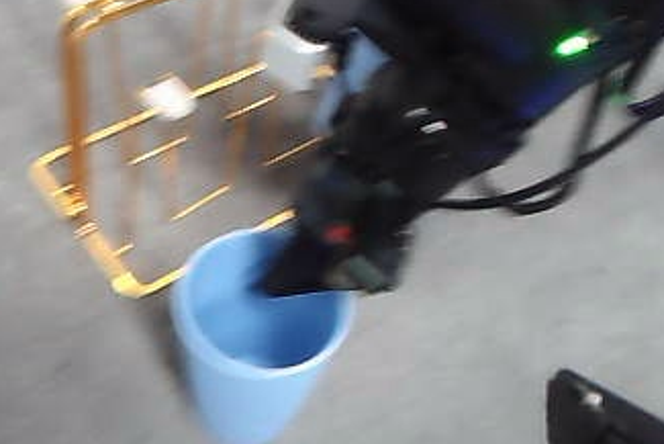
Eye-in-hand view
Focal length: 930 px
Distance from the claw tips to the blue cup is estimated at 15 inches.
